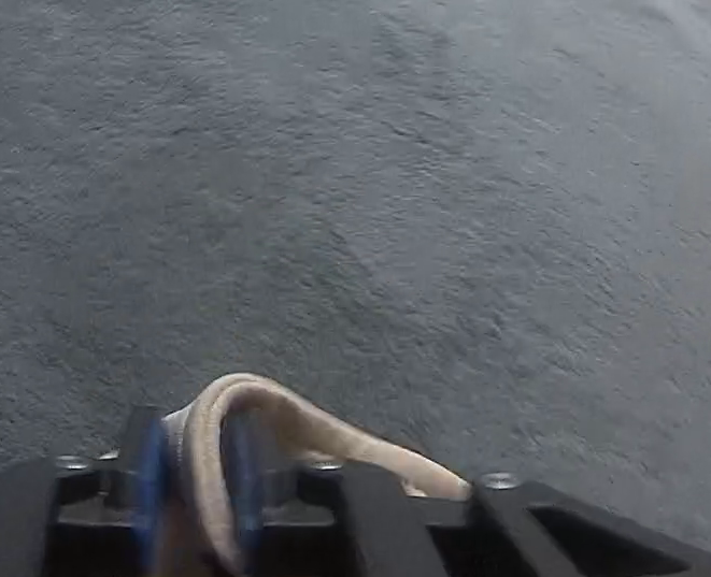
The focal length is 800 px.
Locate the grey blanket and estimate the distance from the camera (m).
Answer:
[102,59], 0.232 m

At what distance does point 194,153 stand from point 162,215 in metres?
0.025

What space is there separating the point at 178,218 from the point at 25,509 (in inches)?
5.32

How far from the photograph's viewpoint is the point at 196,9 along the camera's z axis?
10.28 inches

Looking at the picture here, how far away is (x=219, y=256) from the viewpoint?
0.208 m

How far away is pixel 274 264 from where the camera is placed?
0.701ft

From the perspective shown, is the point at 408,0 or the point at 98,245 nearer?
the point at 98,245

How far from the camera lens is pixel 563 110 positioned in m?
0.305

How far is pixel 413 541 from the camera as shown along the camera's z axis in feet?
0.274

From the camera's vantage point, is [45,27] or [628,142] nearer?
[45,27]

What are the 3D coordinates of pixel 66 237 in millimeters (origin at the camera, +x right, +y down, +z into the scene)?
(-73, -13, 194)

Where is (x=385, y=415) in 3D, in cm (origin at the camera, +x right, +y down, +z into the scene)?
(0.8, 3.2, 20.1)

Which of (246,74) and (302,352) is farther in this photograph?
(246,74)

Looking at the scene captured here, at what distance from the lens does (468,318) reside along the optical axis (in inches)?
8.99

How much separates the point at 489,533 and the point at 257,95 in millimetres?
188

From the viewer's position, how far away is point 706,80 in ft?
1.218

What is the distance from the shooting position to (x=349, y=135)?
0.252m
